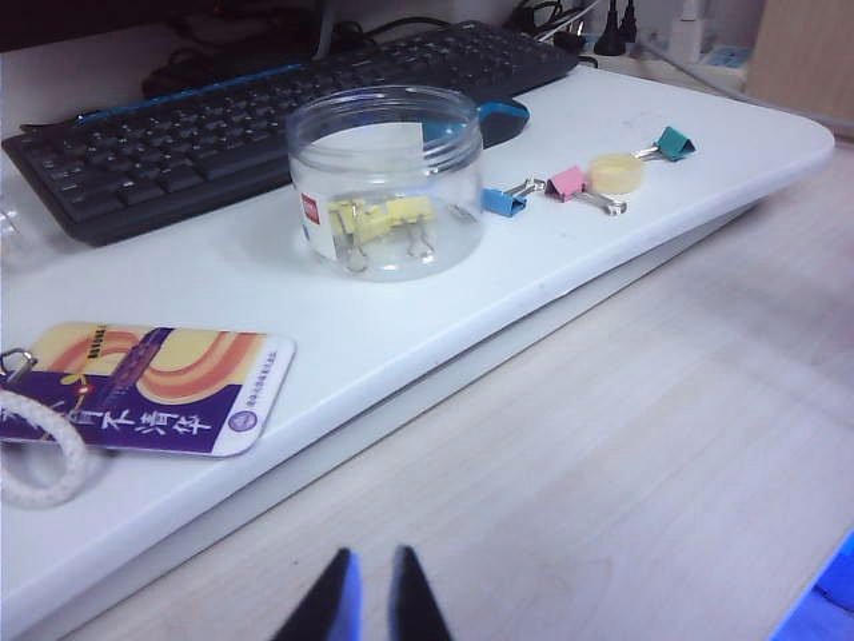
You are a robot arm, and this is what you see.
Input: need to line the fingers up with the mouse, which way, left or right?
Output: Right.
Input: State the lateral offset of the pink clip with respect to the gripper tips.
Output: Right: 8.5 cm.
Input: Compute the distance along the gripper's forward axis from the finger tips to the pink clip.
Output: 30.0 cm.
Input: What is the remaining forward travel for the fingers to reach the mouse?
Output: 38.2 cm.
